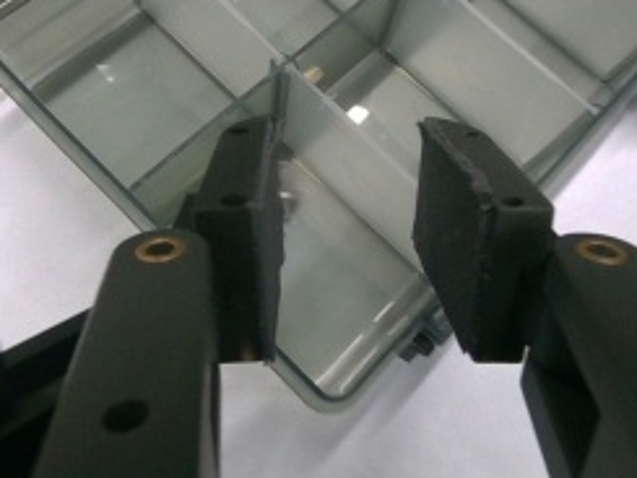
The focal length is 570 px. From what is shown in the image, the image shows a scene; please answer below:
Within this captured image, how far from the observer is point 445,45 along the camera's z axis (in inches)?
6.35

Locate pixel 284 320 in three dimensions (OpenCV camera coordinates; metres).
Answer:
(-0.009, 0.023, 0.159)

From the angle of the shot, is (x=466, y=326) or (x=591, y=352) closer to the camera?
(x=591, y=352)

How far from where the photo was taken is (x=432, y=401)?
157mm

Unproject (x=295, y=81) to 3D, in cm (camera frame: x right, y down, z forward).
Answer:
(-0.6, -3.9, 13.7)

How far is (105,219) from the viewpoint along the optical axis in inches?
6.37

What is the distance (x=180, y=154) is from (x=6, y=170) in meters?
0.07

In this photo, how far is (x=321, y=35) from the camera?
0.454 ft

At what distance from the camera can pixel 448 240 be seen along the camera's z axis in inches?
3.84

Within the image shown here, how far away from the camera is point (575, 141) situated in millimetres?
136

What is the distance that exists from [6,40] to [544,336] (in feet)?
0.57

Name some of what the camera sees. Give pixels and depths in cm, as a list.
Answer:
- box [378, 61]: 18.4 cm

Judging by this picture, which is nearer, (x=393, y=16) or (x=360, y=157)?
(x=360, y=157)

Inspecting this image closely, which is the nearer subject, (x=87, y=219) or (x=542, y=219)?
(x=542, y=219)

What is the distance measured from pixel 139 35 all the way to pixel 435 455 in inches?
6.06

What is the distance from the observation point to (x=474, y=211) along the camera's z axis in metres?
0.09

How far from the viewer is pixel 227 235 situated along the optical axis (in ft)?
0.27

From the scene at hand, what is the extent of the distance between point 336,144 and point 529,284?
72 mm
